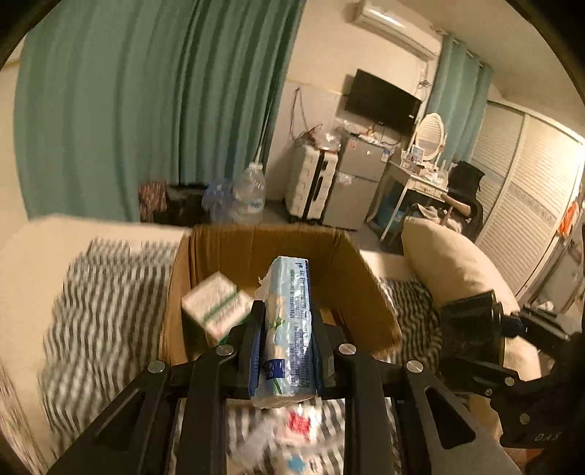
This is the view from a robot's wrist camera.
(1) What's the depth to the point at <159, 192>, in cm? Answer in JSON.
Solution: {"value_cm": 150.3}
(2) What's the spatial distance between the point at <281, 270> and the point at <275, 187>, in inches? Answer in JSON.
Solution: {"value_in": 80.2}
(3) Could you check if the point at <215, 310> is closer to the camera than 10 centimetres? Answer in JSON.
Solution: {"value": false}
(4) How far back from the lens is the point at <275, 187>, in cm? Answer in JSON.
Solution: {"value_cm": 205.7}
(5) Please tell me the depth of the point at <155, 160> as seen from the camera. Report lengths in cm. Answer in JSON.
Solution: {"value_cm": 156.0}
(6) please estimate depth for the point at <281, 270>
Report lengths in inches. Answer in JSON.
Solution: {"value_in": 4.3}
